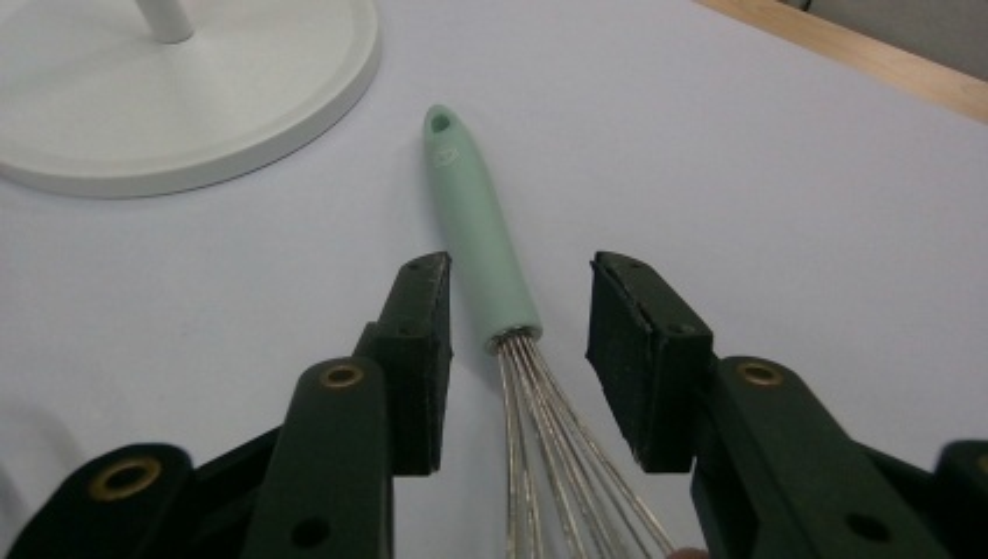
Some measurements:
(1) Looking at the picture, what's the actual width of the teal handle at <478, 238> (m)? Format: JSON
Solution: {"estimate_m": 0.022}
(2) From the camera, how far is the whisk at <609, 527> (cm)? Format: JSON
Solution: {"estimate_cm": 13.8}
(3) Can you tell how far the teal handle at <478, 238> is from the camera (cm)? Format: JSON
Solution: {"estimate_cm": 18.3}
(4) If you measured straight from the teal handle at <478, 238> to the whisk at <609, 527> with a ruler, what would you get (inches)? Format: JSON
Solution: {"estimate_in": 4.0}
